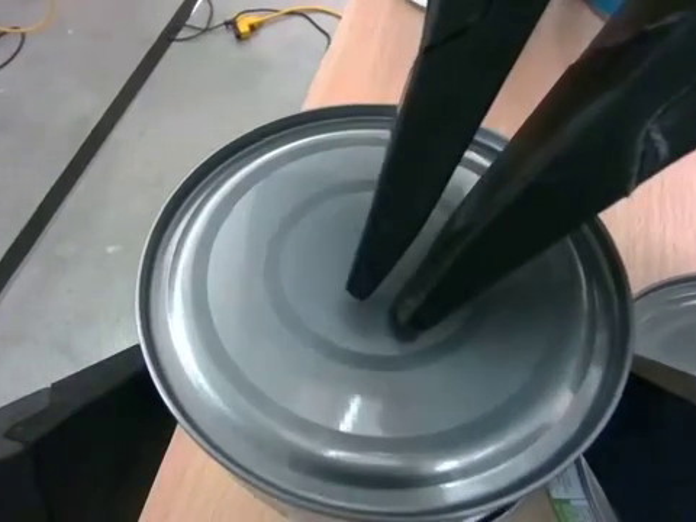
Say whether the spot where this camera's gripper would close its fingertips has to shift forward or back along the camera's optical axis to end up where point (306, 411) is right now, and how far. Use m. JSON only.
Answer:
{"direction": "back", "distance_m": 0.035}

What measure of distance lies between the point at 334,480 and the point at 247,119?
5.234ft

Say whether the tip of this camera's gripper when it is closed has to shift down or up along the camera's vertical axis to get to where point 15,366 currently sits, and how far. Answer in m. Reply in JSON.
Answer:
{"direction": "down", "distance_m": 0.260}

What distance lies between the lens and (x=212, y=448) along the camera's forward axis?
7.2 centimetres

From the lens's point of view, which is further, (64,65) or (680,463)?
(64,65)

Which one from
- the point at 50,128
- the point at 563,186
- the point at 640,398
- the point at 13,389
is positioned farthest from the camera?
the point at 50,128

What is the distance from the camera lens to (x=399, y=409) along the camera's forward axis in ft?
0.248

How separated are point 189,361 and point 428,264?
0.043m

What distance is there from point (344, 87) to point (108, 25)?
2075 millimetres

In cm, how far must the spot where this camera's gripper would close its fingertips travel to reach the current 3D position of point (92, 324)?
133.8

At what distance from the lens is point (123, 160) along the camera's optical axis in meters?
1.497

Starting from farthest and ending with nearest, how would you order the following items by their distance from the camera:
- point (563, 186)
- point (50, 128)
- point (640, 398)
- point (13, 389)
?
point (50, 128) → point (13, 389) → point (640, 398) → point (563, 186)

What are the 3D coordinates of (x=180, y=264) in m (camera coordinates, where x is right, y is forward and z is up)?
(-0.031, 0.086, -0.001)

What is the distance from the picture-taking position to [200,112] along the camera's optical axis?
5.169ft

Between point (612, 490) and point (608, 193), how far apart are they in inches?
2.38

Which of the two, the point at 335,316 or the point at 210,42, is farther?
the point at 210,42

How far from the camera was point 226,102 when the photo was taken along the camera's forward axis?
159.1cm

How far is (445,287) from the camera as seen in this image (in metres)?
0.067

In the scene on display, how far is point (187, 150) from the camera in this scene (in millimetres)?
1499

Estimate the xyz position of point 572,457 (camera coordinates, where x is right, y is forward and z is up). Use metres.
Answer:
(0.034, 0.072, -0.030)

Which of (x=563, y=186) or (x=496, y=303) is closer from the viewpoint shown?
(x=563, y=186)

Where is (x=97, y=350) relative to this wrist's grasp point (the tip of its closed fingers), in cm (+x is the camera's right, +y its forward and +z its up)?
(-66.8, 109.5, -21.6)

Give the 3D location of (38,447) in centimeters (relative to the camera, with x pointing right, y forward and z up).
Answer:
(-3.9, 5.6, -2.3)

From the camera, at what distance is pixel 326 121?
0.101 meters

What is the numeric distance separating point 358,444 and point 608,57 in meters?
0.065

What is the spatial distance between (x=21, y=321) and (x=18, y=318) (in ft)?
0.051

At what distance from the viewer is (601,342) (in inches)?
3.16
